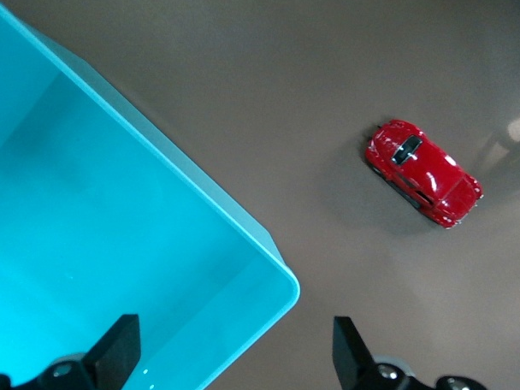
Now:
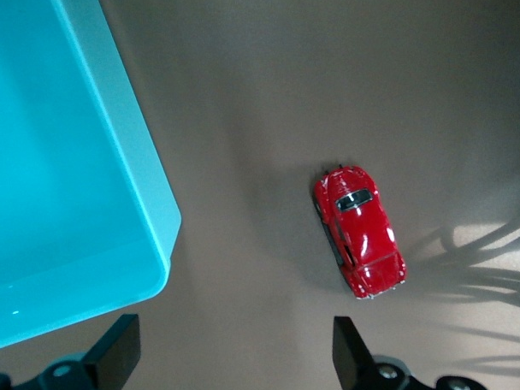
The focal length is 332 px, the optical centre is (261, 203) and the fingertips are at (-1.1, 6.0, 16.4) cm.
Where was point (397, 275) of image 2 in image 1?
[474, 193]
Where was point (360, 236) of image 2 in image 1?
[426, 177]
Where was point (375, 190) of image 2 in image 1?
[419, 131]
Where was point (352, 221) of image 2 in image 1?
[413, 168]
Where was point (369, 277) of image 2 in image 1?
[449, 207]
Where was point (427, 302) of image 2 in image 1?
[512, 202]
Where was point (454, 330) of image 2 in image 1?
out of view
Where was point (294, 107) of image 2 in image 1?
[316, 97]
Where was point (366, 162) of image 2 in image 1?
[399, 111]
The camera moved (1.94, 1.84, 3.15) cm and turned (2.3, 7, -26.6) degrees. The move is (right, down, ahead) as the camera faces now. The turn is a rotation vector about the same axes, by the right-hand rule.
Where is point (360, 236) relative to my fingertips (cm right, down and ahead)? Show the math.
In image 1: (426, 177)
Lens distortion: small
Corrected for the turn = (426, 177) rotated by (-2.3, -7, 26.6) degrees = (371, 255)
Disparity in y = 255 - 236 = 19 px
Pixels from centre = 255 - 203 = 52 px
Depth = (focal length · move down - pixels from centre · move ahead) / disparity = (332 · 1.84 - 52 · 3.15) / 19 = (610.88 - 163.8) / 19 = 447.08 / 19 = 23.5 cm
Right of the camera = (x - centre x) · depth / focal length = (360 - 261) · 23.5 / 332 = 7.0 cm
Down from the camera = (y - centre y) · depth / focal length = (236 - 203) · 23.5 / 332 = 2.3 cm
Offset = (right, down, depth) - fingertips = (7.0, 2.3, 23.5) - (-1.1, 6.0, 16.4) = (8.1, -3.7, 7.1) cm
Between the fingers? no
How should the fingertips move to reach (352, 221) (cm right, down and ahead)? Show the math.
In image 1: (413, 168)
Lens distortion: small
Corrected for the turn = (413, 168) rotated by (-2.3, -7, 26.6) degrees = (364, 242)
Disparity in y = 242 - 221 = 21 px
Pixels from centre = 242 - 203 = 39 px
Depth = (focal length · move down - pixels from centre · move ahead) / disparity = (332 · 1.84 - 39 · 3.15) / 21 = (610.88 - 122.85) / 21 = 488.03 / 21 = 23.2 cm
Right of the camera = (x - centre x) · depth / focal length = (352 - 261) · 23.2 / 332 = 6.4 cm
Down from the camera = (y - centre y) · depth / focal length = (221 - 203) · 23.2 / 332 = 1.3 cm
Offset = (right, down, depth) - fingertips = (6.4, 1.3, 23.2) - (-1.1, 6.0, 16.4) = (7.5, -4.7, 6.8) cm
Between the fingers? no
